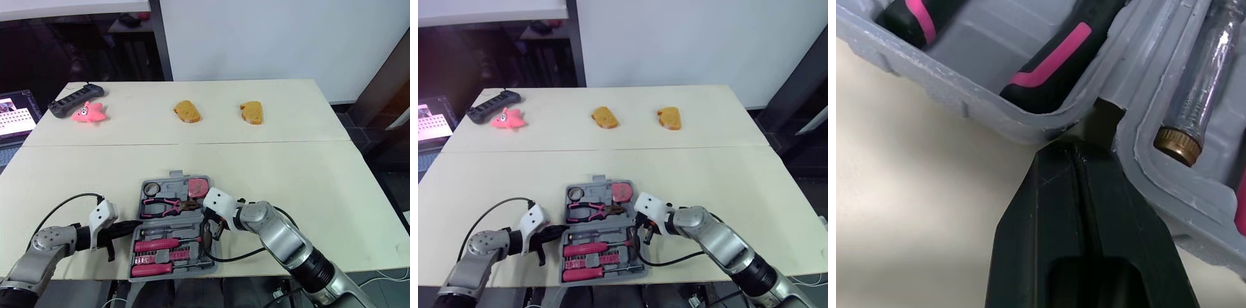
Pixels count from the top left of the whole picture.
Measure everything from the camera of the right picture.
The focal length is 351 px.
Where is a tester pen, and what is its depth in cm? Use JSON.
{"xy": [1205, 85], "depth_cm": 9.5}
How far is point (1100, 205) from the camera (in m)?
0.06
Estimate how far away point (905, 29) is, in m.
0.09
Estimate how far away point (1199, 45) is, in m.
0.10
